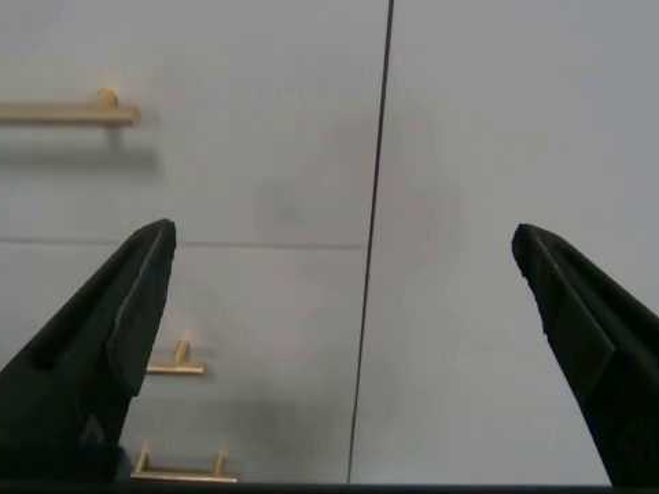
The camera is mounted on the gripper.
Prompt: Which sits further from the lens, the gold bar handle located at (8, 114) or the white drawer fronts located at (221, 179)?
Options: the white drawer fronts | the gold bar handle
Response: the white drawer fronts

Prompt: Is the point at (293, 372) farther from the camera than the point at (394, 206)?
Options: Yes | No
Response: Yes

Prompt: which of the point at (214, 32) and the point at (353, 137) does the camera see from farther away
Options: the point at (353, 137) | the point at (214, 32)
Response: the point at (353, 137)

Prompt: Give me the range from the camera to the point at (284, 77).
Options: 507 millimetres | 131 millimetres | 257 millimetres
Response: 257 millimetres

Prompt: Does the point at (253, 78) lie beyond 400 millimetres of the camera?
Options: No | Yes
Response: No

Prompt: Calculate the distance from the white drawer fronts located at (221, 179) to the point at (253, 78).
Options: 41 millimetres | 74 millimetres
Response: 74 millimetres

